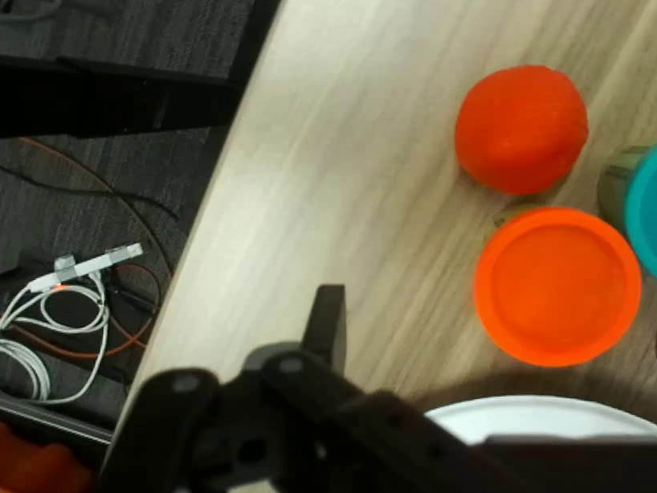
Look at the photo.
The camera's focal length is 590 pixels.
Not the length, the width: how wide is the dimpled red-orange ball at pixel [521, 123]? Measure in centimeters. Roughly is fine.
about 4 cm
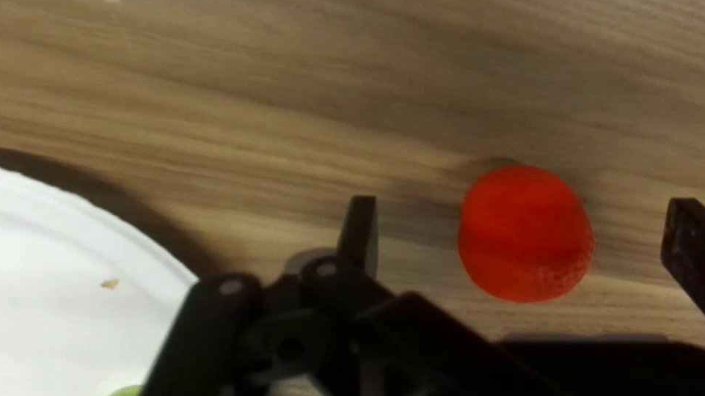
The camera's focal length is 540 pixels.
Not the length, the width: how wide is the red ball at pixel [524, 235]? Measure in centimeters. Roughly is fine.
about 4 cm
